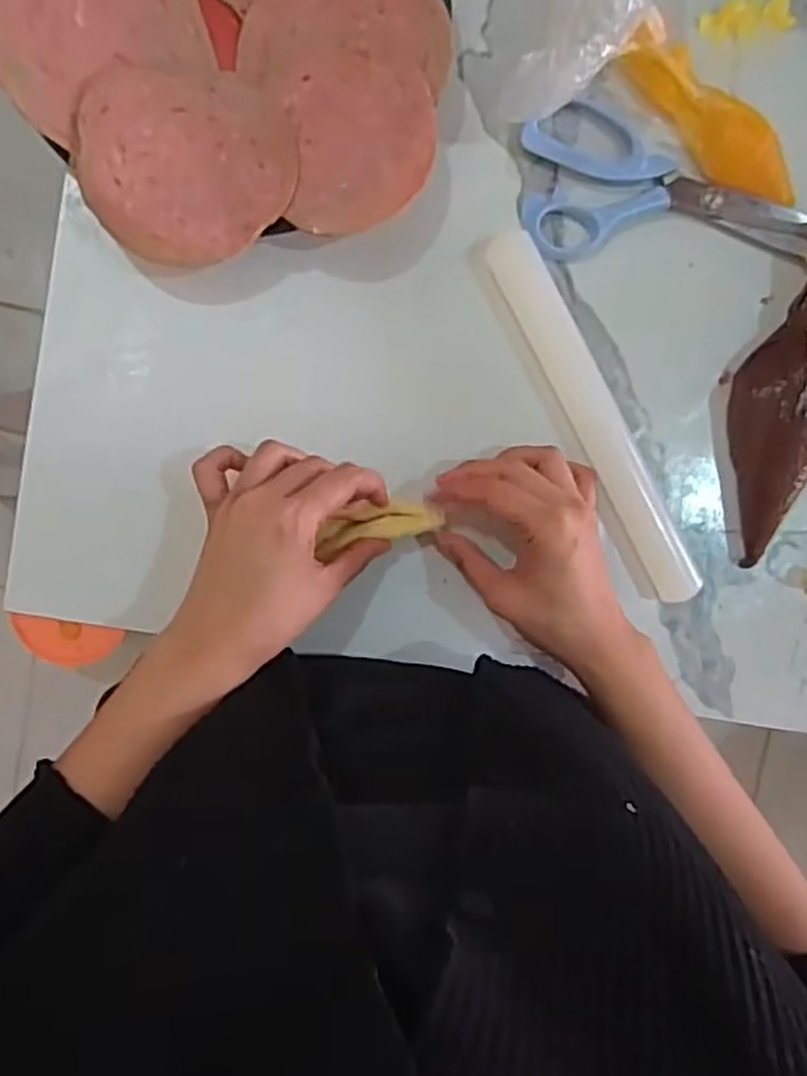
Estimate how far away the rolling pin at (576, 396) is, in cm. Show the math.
Endpoints: (496, 233), (680, 603)
Real size ≈ 23.7 cm
Size in the image = sqrt((680 - 496)^2 + (603 - 233)^2) = 413 px
Focal length ≈ 820 px
Distance = focal length * real size / size in the image = 820 * 23.7 / 413 = 47.1 cm
